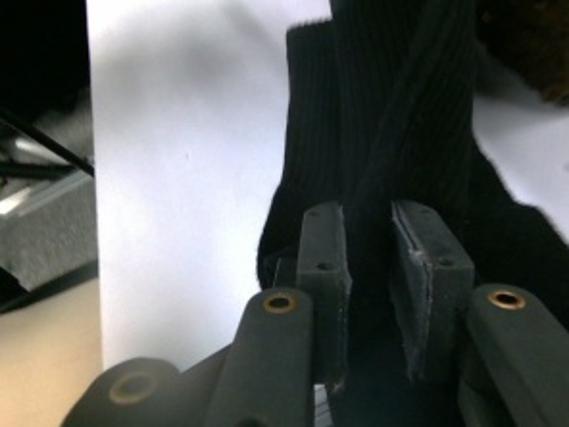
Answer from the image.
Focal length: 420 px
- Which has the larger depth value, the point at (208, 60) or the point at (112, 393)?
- My answer is the point at (208, 60).
